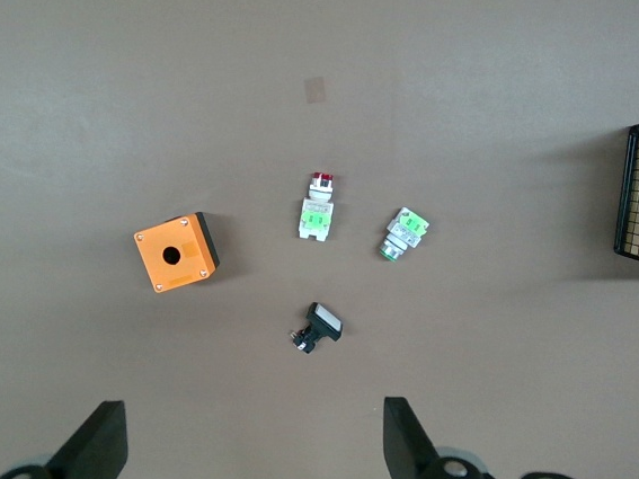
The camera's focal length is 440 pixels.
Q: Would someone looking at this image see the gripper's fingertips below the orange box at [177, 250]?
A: Yes.
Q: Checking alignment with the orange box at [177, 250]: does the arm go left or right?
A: Left, judging by the image.
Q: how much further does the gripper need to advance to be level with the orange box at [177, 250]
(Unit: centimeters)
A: 36.9 cm forward.
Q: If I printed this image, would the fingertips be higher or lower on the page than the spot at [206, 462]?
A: In the image, the fingertips appear higher than the spot at [206, 462].
